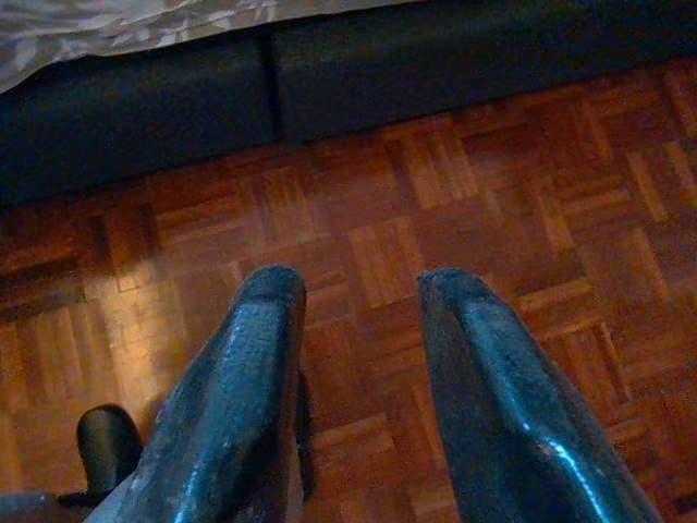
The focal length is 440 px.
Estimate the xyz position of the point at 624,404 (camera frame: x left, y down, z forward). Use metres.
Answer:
(-0.444, 0.241, 0.692)

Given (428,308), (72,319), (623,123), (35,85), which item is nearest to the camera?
(428,308)

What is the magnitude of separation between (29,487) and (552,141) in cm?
98.6

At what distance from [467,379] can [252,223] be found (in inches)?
25.68

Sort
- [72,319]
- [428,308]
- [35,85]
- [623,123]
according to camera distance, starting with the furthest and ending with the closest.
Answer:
[623,123] > [72,319] > [35,85] > [428,308]

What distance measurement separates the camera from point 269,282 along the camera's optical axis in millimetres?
80

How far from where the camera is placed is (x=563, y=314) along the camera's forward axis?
28.12 inches

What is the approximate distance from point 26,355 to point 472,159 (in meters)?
0.76

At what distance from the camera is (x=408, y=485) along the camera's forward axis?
64.5 cm

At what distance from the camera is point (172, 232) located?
2.235 ft

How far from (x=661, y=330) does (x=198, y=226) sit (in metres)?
0.78

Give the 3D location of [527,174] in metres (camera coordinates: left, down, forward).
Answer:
(-0.314, -0.139, 0.758)

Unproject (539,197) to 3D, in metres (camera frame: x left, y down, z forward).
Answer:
(-0.333, -0.098, 0.752)

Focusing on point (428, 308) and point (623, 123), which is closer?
point (428, 308)

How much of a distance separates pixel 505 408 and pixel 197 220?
0.68m

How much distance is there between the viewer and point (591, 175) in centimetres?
77.0

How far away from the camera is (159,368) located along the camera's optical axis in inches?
25.42

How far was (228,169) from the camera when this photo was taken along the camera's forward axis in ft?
2.31

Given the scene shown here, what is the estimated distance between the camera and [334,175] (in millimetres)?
722

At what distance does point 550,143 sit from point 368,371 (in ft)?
1.69

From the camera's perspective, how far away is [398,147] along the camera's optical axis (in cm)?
74.0

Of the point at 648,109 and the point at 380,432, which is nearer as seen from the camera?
the point at 380,432

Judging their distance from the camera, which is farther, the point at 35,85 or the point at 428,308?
the point at 35,85
